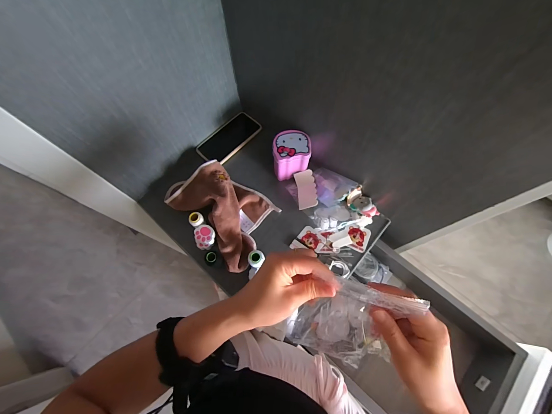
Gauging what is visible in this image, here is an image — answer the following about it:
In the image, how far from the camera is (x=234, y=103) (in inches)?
23.41

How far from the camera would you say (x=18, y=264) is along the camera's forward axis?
3.382 ft

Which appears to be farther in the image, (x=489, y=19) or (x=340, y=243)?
(x=340, y=243)

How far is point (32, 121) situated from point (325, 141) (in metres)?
0.463

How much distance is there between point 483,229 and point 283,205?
1238 millimetres

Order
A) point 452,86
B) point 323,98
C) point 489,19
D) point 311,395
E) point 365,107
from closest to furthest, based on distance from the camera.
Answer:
point 489,19
point 452,86
point 311,395
point 365,107
point 323,98

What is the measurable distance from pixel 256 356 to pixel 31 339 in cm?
118.9

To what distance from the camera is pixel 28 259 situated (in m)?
1.047

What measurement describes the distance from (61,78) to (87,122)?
0.070m

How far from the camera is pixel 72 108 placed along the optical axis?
1.114 feet

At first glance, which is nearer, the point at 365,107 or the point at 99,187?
the point at 365,107

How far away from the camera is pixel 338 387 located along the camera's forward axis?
14.02 inches

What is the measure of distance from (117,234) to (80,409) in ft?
3.793

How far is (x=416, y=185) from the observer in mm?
413

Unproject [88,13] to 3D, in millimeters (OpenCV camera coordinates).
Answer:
(-224, -231, 287)

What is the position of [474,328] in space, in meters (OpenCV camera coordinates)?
(0.451, 0.276, 0.545)

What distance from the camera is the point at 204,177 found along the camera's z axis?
1.718 feet

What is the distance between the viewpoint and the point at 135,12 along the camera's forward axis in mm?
327

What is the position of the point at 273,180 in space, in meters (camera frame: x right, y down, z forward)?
(-0.006, -0.063, 0.576)

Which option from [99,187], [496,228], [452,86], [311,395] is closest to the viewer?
[452,86]

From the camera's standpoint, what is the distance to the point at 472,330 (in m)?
0.549

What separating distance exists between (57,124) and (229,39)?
0.320m

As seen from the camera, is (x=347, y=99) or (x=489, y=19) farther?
(x=347, y=99)
